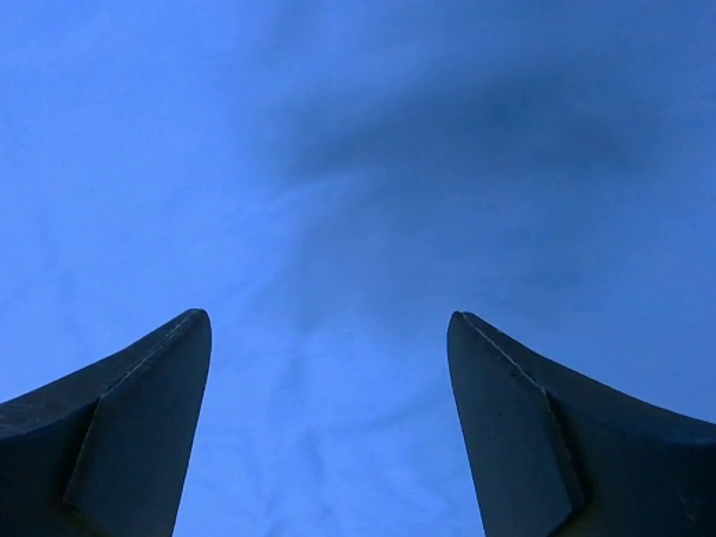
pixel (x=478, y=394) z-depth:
4.7 inches
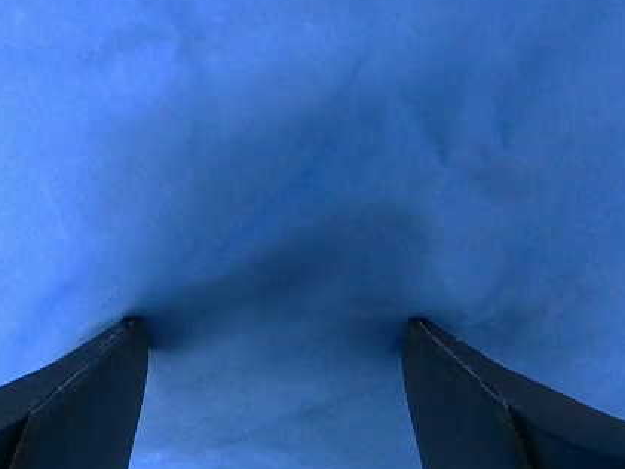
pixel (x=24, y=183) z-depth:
5.2 inches
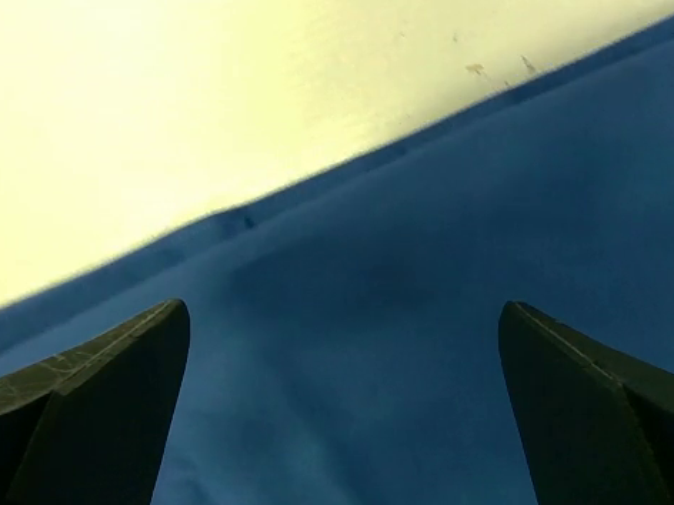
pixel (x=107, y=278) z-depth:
8.0 inches
